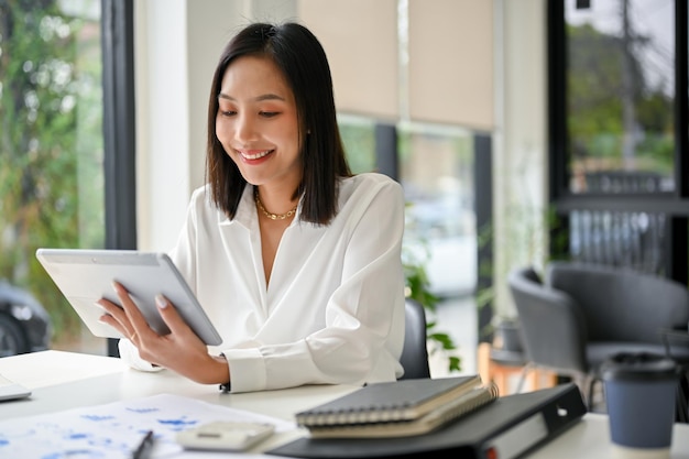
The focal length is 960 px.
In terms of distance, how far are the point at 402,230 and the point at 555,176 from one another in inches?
152

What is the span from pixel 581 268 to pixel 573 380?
0.83 metres

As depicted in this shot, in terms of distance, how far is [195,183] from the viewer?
3348mm

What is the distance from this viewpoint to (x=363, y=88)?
426 centimetres

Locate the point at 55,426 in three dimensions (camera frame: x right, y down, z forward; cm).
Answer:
(-45, 31, 150)

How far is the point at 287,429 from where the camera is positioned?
1.46 m

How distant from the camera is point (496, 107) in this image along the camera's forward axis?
579 cm

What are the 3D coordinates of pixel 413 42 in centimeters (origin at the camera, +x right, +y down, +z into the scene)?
(34, -92, 471)

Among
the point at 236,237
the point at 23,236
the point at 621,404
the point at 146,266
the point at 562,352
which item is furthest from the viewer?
the point at 562,352

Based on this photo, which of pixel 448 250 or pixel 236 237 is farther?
pixel 448 250

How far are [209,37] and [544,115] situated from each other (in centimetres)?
292

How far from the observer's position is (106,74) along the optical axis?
3.40m

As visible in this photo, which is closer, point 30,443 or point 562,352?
point 30,443

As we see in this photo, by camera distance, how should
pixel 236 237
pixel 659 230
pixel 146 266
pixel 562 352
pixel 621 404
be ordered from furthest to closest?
pixel 659 230 → pixel 562 352 → pixel 236 237 → pixel 146 266 → pixel 621 404

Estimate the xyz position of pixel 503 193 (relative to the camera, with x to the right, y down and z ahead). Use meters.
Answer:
(0.95, -0.22, 5.75)

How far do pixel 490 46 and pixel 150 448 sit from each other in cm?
451

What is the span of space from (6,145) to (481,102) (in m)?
2.88

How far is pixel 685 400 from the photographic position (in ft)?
11.3

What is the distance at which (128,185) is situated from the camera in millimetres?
3385

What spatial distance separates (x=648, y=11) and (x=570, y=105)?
71cm

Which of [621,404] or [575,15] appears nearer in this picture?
[621,404]

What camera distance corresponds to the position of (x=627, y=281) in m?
4.74

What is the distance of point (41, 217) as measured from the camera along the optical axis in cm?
343
